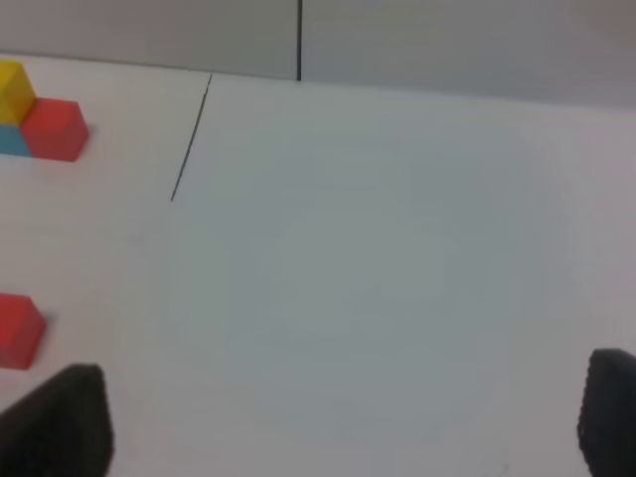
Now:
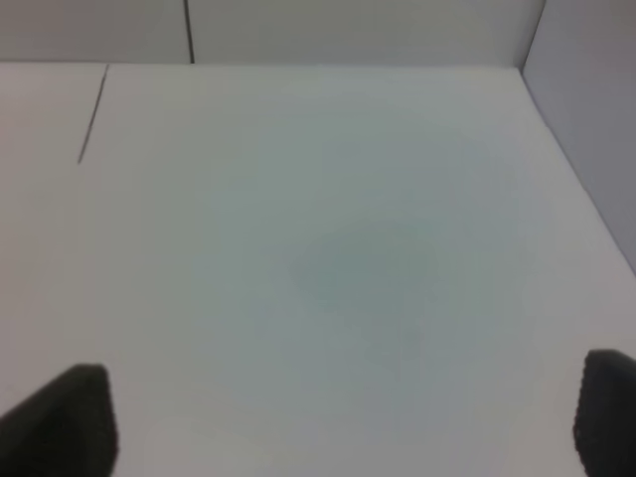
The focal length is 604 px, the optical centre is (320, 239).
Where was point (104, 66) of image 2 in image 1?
[208, 76]
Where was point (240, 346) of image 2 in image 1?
[323, 449]
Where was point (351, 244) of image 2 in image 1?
[452, 332]
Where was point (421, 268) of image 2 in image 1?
[530, 375]
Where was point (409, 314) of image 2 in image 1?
[511, 435]
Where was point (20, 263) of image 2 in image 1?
[108, 314]
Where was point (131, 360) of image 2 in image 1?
[209, 450]
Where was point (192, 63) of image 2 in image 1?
[298, 79]
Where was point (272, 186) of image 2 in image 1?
[372, 245]
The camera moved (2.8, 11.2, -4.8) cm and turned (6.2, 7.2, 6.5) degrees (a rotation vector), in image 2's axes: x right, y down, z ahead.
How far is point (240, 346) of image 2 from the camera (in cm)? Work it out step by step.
Match in image 1: (323, 449)
Lens distortion: small
Without the rotation = (323, 449) rotated by (-6.2, -7.2, -6.5) degrees = (274, 529)
Parallax in y = 529 - 346 = 183 px
Pixels from centre = 529 - 239 = 290 px
Depth = (focal length * move down - pixels from centre * move ahead) / parallax = (604 * 11.2 - 290 * (-4.8)) / 183 = (6764.8 - (-1392)) / 183 = 8156.8 / 183 = 44.6 cm
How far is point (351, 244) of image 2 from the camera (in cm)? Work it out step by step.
Match in image 1: (452, 332)
Lens distortion: small
Without the rotation = (452, 332) rotated by (-6.2, -7.2, -6.5) degrees = (390, 386)
Parallax in y = 386 - 244 = 142 px
Pixels from centre = 386 - 239 = 147 px
Depth = (focal length * move down - pixels from centre * move ahead) / parallax = (604 * 11.2 - 147 * (-4.8)) / 142 = (6764.8 - (-705.6)) / 142 = 7470.4 / 142 = 52.6 cm
